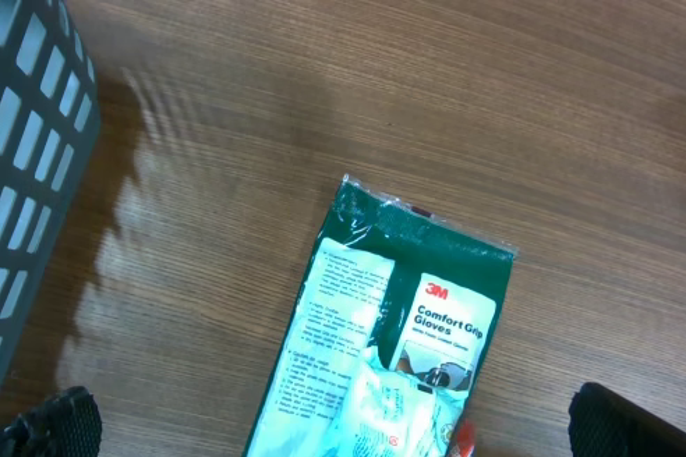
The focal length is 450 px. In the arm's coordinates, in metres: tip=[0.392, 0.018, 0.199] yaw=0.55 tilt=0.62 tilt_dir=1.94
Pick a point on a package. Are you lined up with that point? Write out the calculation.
Package: at (400, 294)
Spot straight below the gripper: (295, 349)
Error right in the image ≈ 0.069 m
Error up in the image ≈ 0.035 m
Image right, in the arm's axes = (cos(yaw), sin(yaw)) = (cos(0.55), sin(0.55)) = (0.853, 0.523)
Image up, in the arm's axes = (-sin(yaw), cos(yaw)) = (-0.523, 0.853)
Move = error right × image right + error up × image up = 0.069 × (0.853, 0.523) + 0.035 × (-0.523, 0.853) = (0.041, 0.066) m
New position = tip + move = (0.392, 0.018) + (0.041, 0.066) = (0.433, 0.084) m
Distance to move = √(0.041² + 0.066²) = 0.078 m
Lined up (within 0.02 m)? 0.078 ≥ 0.02, so no
